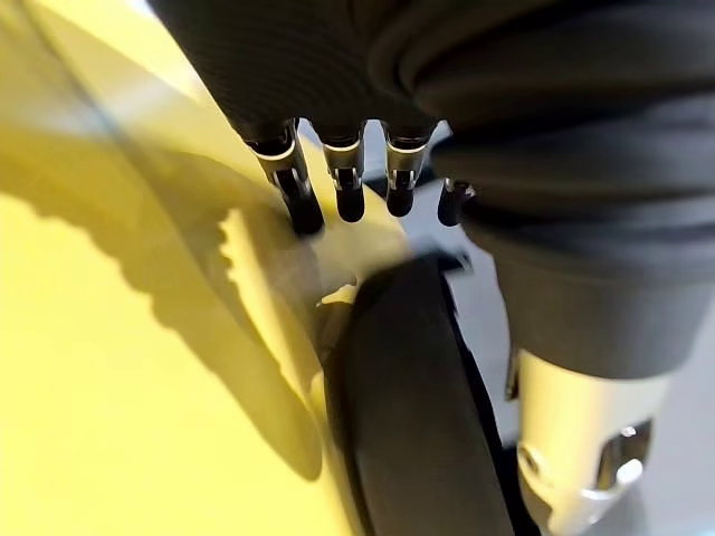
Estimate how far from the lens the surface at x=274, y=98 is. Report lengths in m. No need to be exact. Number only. 0.08
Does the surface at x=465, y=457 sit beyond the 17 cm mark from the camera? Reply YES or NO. NO.
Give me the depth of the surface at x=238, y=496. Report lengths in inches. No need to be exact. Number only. 4
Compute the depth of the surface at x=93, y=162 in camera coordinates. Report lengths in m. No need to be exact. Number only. 0.10
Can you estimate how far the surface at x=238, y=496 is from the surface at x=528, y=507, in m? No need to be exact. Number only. 0.08
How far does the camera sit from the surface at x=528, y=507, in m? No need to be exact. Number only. 0.09
